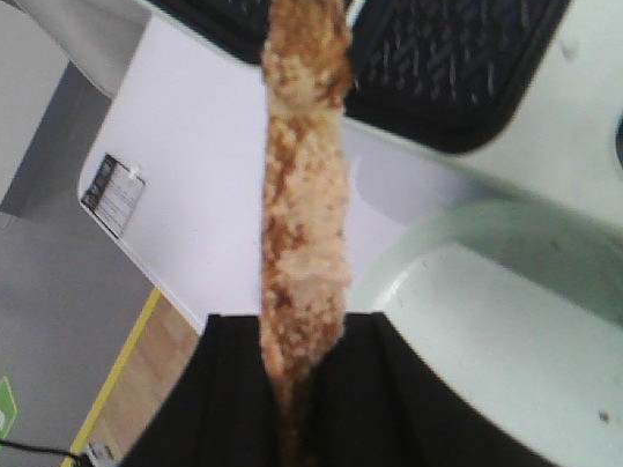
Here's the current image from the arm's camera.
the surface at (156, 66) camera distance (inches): 24.1
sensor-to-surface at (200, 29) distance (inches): 13.6
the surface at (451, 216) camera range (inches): 12.5
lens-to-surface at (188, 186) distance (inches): 20.3
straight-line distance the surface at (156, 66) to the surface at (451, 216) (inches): 16.7
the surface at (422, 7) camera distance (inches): 11.6
